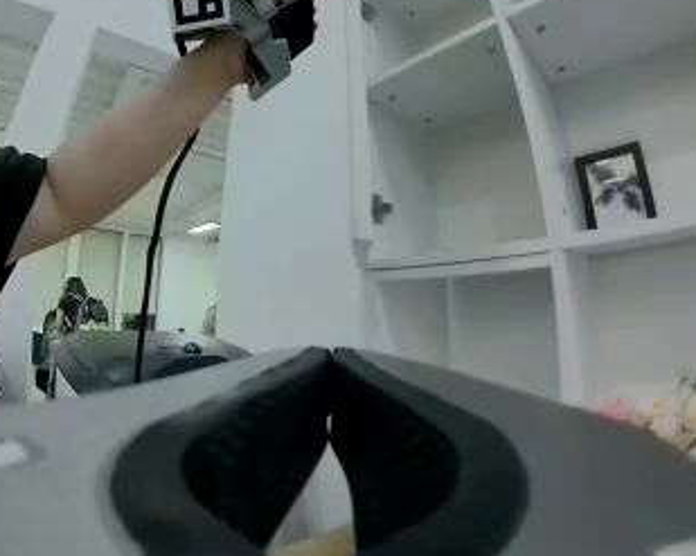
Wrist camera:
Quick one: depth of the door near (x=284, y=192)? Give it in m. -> The camera is 1.21 m from the door near (x=284, y=192).
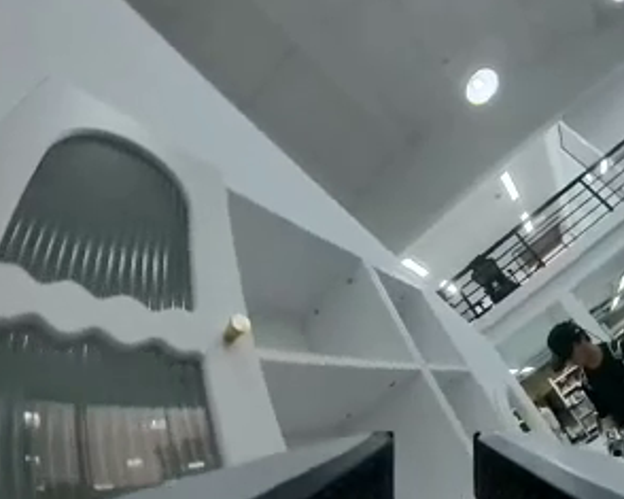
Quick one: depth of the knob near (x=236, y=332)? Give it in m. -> The camera is 0.32 m from the knob near (x=236, y=332).
